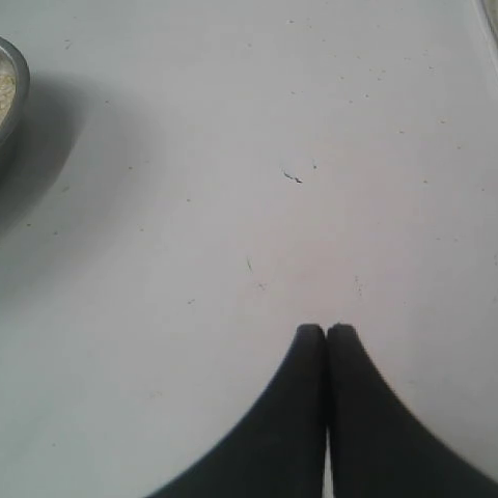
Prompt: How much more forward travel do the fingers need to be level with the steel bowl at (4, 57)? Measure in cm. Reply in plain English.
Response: Looking down the gripper's axis, the fingertips are behind the steel bowl at (4, 57) by 27.4 cm.

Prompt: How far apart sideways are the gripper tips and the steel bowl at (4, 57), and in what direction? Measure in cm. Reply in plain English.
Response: Measured left/right from the fingertips, the steel bowl at (4, 57) sits 21.8 cm left.

